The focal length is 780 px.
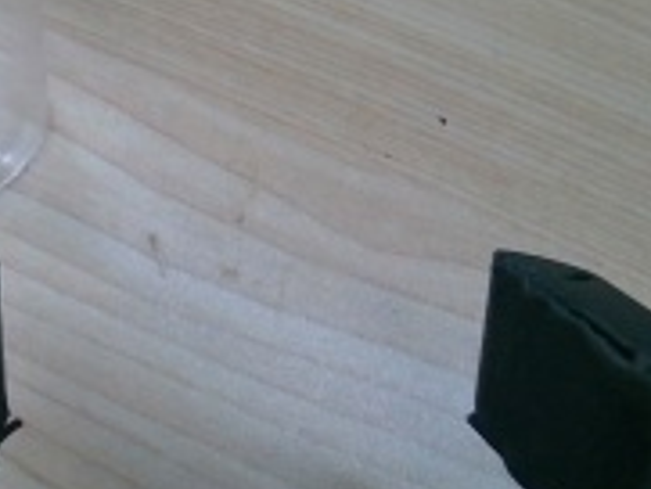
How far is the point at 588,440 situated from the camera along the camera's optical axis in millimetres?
82

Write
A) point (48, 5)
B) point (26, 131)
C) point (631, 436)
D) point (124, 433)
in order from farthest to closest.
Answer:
point (48, 5)
point (26, 131)
point (124, 433)
point (631, 436)

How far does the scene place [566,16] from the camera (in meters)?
0.197

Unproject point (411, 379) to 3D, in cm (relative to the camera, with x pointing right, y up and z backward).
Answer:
(1.4, -2.3, -13.9)

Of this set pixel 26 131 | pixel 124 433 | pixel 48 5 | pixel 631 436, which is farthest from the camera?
pixel 48 5

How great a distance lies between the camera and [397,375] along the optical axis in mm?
139

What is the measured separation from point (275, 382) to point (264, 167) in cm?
4.6

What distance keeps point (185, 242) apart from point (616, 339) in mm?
85

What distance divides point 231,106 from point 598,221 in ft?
0.250

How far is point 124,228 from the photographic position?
0.479 ft

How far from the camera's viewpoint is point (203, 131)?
0.530ft

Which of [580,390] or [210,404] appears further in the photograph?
[210,404]

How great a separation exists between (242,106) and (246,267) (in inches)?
1.58

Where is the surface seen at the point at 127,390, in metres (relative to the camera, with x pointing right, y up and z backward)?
(-0.034, -0.025, -0.129)

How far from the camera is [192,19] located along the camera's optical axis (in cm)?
17.9

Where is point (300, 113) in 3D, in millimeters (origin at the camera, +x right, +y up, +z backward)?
(-6, 28, -168)

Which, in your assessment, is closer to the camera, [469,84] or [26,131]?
[26,131]

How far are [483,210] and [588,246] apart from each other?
0.066 feet

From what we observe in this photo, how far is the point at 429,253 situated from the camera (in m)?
0.154

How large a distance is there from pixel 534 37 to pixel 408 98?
0.122 ft

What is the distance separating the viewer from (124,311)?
137 mm

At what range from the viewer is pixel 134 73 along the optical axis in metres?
0.167

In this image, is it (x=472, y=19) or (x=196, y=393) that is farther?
(x=472, y=19)
